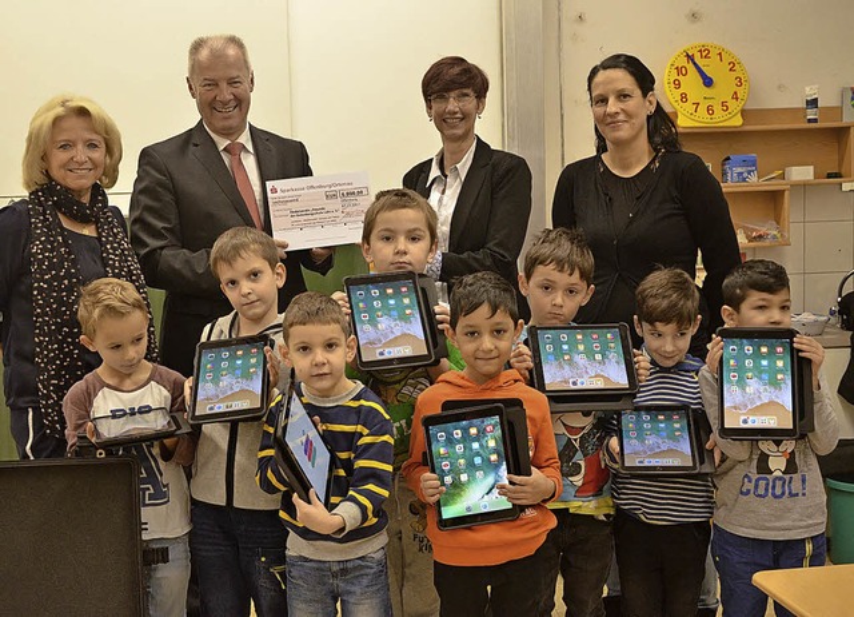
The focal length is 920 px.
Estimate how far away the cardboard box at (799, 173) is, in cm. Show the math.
Endpoints: (784, 174), (814, 172)
Real size ~ 16.6 cm
Size in pixels = sqrt((814 - 784)**2 + (174 - 172)**2) = 30 px
Distance = focal length * real size / size in pixels = 920 * 16.6 / 30 = 509.1 cm
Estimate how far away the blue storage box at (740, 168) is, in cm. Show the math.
Endpoints: (721, 168), (758, 168)
Real size ~ 19.7 cm
Size in pixels = 758 - 721 = 37 px
Distance = focal length * real size / size in pixels = 920 * 19.7 / 37 = 489.8 cm
